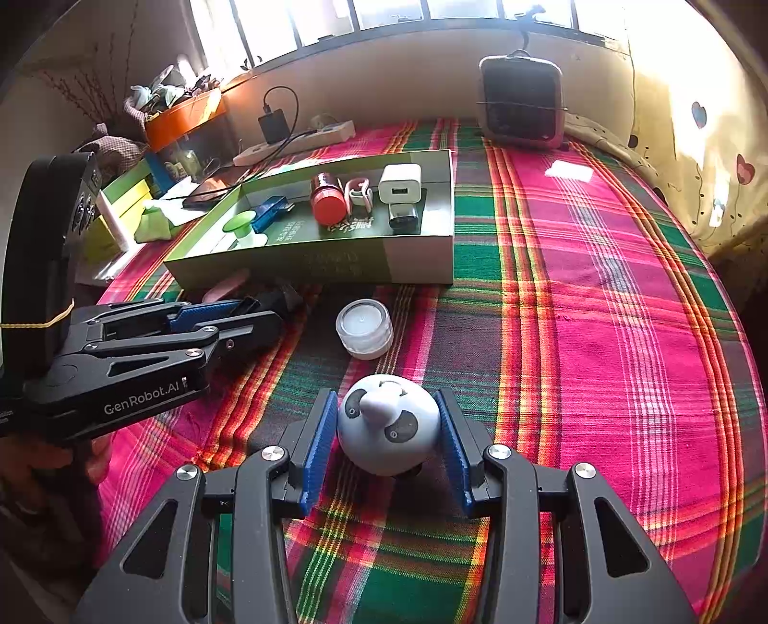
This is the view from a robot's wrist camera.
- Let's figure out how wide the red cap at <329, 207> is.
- approx. 2.8 centimetres
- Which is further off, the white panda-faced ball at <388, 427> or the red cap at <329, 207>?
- the red cap
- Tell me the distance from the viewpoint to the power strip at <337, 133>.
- approx. 43.7 centimetres
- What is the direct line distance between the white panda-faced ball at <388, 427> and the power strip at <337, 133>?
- approx. 50.4 centimetres
